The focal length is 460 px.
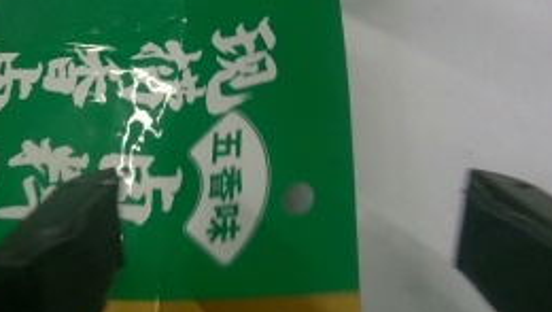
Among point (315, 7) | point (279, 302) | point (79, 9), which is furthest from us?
point (79, 9)

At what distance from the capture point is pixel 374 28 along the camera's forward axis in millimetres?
159

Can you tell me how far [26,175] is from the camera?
0.420 feet

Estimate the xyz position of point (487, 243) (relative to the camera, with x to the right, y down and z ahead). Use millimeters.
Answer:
(36, 15, 81)

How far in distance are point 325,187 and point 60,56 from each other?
0.10 meters

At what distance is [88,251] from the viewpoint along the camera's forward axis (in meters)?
0.08

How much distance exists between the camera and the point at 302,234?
105mm

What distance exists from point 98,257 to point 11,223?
5.8 centimetres

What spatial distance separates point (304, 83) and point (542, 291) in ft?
0.24

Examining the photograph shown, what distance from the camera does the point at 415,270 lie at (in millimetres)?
123

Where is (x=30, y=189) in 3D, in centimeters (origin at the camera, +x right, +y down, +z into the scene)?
(-6.9, 1.0, 12.6)

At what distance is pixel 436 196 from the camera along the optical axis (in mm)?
132

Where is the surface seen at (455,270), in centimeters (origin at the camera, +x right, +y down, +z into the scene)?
(4.7, 3.0, 12.2)

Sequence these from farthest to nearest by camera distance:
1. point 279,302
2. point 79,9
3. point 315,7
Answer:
1. point 79,9
2. point 315,7
3. point 279,302

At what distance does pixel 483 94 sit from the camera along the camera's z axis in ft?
0.47

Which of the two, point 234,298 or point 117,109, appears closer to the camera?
point 234,298

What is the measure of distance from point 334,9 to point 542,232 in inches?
3.09

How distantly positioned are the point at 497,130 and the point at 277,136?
0.222 feet

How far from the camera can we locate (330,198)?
4.17 inches

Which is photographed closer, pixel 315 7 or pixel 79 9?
pixel 315 7

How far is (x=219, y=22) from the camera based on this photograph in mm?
142

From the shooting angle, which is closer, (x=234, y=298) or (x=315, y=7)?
(x=234, y=298)

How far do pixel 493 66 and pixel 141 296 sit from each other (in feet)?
0.41
